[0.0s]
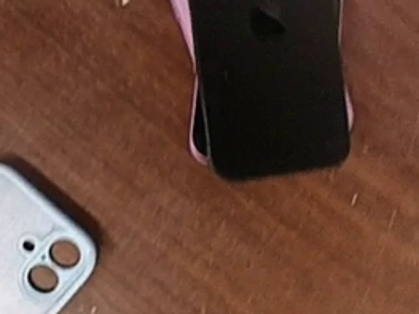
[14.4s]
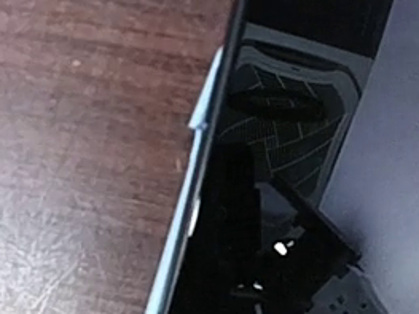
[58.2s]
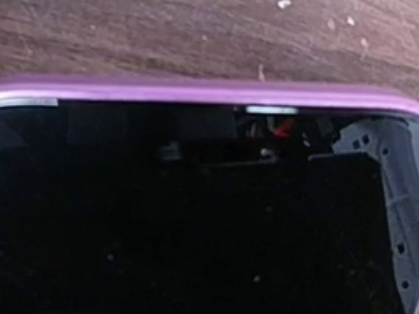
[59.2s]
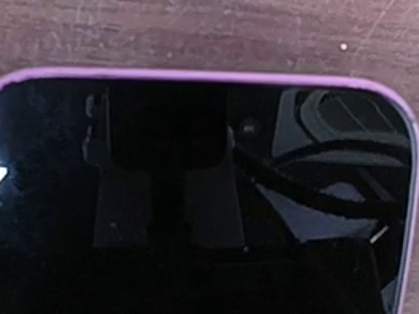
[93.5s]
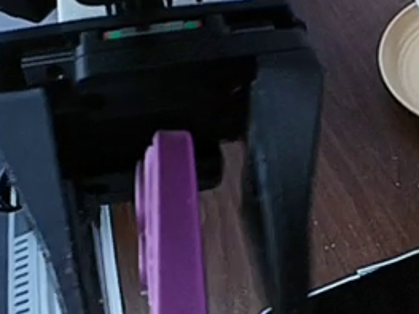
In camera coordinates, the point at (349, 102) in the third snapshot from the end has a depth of 3 in.
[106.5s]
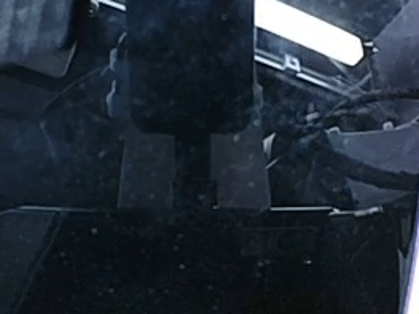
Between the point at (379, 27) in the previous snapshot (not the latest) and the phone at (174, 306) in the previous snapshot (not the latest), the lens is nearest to the phone at (174, 306) in the previous snapshot (not the latest).
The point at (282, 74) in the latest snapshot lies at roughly 3 in from the camera.
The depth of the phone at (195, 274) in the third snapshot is 3 in.
